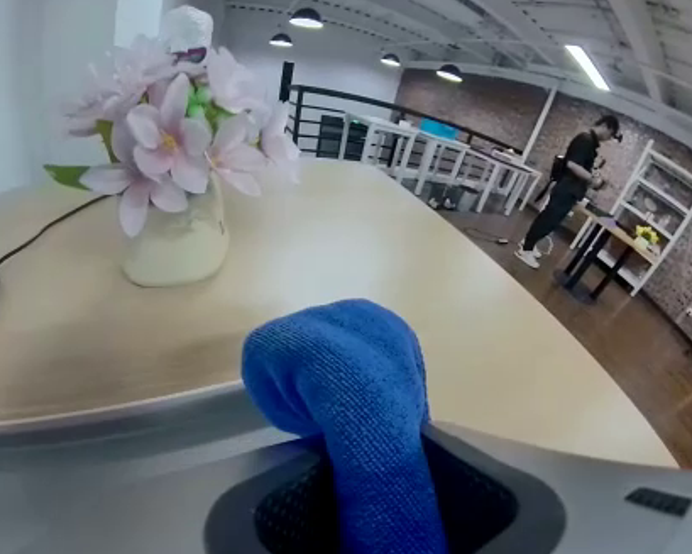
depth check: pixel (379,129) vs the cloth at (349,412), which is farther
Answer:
Pixel (379,129)
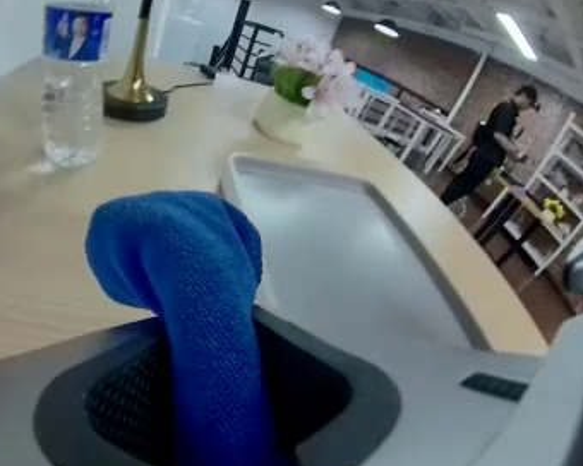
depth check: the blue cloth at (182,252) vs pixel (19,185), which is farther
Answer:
Pixel (19,185)
